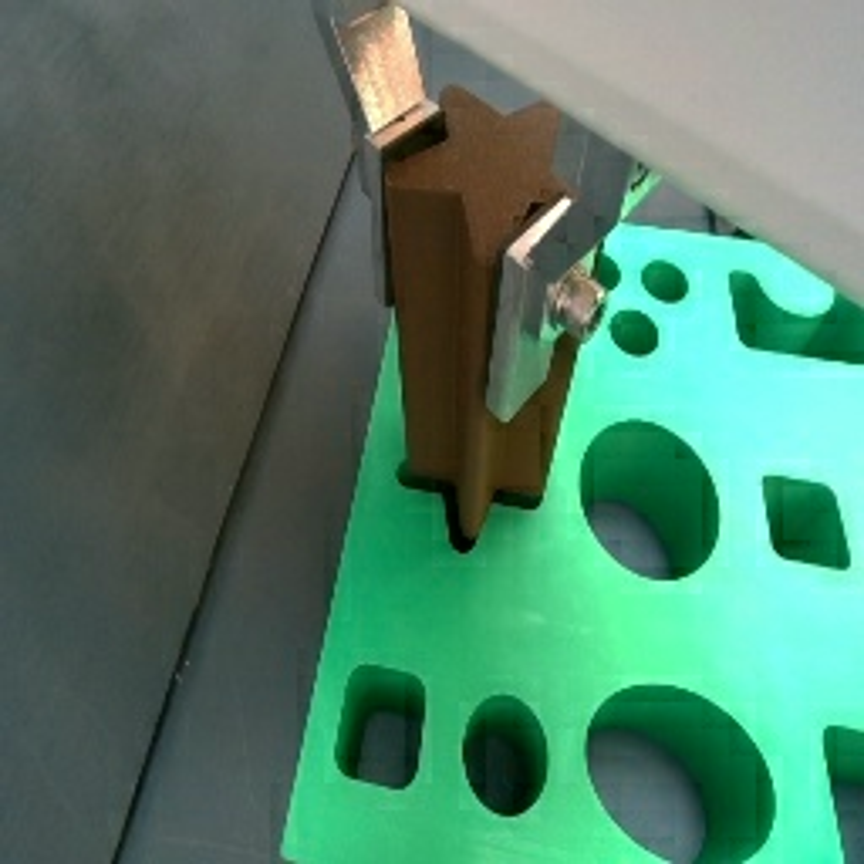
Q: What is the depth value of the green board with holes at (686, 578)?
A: Approximately 7.3 inches
